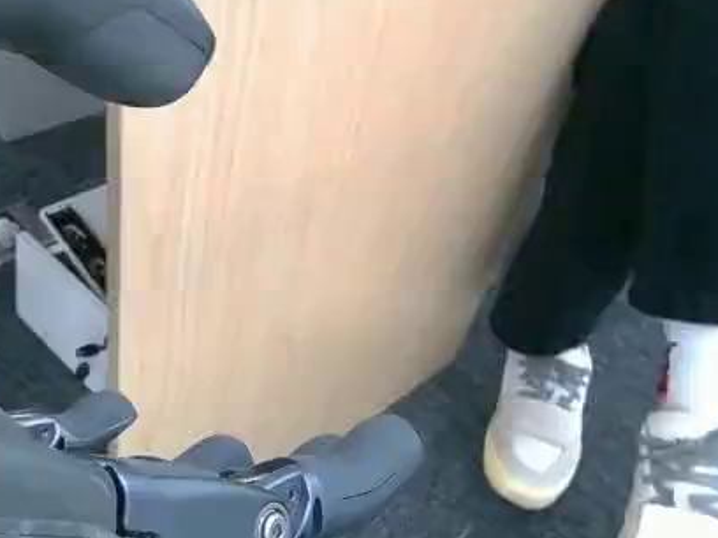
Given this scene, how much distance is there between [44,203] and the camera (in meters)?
1.113

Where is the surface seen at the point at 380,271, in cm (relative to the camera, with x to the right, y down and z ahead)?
(1.6, 0.2, 71.0)

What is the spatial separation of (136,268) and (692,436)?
0.488 meters

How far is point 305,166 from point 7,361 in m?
0.571

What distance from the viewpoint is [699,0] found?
62.9 cm

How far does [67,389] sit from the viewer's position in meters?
0.884

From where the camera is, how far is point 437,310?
0.891 m

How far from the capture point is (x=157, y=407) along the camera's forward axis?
0.548 meters

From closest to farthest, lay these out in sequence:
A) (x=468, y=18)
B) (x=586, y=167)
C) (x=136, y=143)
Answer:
(x=136, y=143)
(x=468, y=18)
(x=586, y=167)

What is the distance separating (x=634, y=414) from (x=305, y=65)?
841mm

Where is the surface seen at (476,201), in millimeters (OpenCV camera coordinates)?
(110, -67, 780)

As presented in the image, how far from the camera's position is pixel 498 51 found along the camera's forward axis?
63.1 centimetres

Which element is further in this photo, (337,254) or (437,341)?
(437,341)

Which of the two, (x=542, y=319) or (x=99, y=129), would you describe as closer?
(x=542, y=319)

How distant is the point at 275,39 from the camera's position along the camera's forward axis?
420mm

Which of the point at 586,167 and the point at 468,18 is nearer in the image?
the point at 468,18

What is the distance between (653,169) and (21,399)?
701mm

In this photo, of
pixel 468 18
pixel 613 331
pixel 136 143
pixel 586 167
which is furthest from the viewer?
pixel 613 331

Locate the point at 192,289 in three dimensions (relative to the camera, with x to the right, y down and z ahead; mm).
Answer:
(-111, 14, 496)

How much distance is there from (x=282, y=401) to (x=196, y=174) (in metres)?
0.334

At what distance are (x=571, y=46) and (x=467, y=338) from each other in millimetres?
492

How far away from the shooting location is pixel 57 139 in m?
1.241

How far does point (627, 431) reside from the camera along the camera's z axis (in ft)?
3.586
